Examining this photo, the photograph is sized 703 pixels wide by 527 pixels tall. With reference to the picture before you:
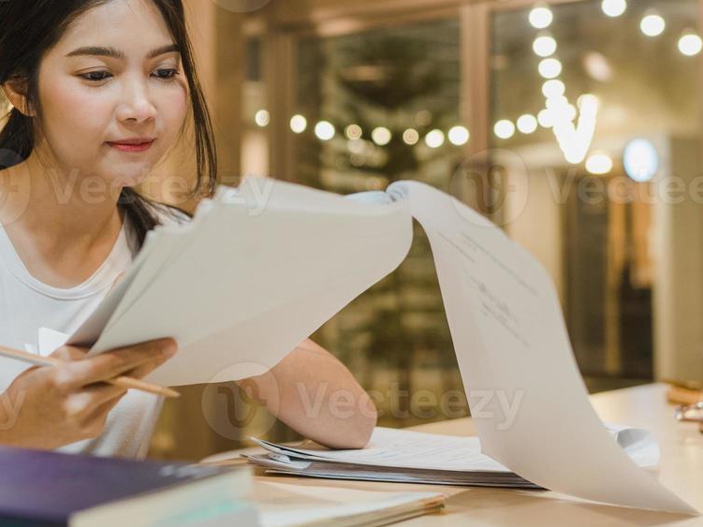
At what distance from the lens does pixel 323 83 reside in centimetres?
549

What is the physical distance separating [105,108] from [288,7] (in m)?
4.24

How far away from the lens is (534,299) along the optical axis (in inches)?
32.9

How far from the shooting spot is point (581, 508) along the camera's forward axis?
1.03 meters

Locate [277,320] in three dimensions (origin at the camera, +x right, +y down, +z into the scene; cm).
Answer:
(-6, 5, 96)

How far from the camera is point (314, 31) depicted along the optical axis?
5.46 m

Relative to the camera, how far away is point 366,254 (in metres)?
0.93

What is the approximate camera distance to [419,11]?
202 inches

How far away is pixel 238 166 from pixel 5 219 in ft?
13.0

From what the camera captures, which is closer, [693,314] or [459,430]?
[459,430]

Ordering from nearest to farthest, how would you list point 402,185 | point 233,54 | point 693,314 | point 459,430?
point 402,185 → point 459,430 → point 693,314 → point 233,54

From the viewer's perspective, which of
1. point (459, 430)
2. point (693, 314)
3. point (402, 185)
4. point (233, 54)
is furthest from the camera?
point (233, 54)

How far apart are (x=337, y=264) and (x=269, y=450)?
0.41m

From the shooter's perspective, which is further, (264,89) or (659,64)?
(264,89)

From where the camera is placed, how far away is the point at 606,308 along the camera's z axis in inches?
185

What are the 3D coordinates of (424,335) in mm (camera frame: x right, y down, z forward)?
(342, 337, 5291)

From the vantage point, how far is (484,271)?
0.88 m

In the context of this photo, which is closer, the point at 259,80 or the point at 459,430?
the point at 459,430

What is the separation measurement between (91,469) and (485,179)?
4.37 m

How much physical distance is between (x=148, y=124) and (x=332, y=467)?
51 cm

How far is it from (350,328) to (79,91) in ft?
13.5

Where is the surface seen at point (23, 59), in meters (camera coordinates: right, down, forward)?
(-0.43, -0.27, 1.45)

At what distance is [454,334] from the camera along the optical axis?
104cm
